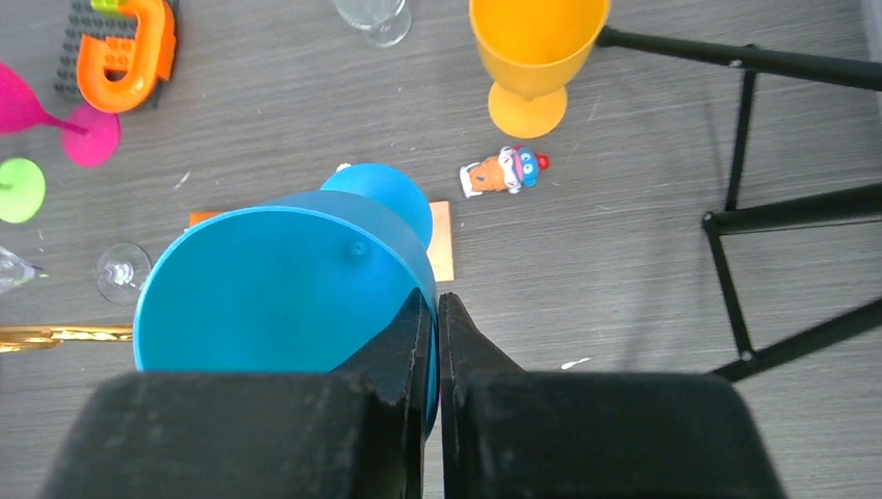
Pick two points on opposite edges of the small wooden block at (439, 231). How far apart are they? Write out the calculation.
Physical size ≈ 7.5 cm
Edges: (438, 202), (441, 282)
Apparent size = √((441 − 438)² + (282 − 202)²) = 80 px
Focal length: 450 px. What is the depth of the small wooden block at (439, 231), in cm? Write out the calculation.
Depth = focal length × physical size / apparent size = 450 × 7.5 / 80 = 42.2 cm
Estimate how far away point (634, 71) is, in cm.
41.7
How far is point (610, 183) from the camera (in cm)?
41.4
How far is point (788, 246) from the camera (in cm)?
38.7
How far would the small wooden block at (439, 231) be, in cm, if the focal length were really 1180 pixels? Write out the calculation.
Depth = focal length × physical size / apparent size = 1180 × 7.5 / 80 = 110.6 cm
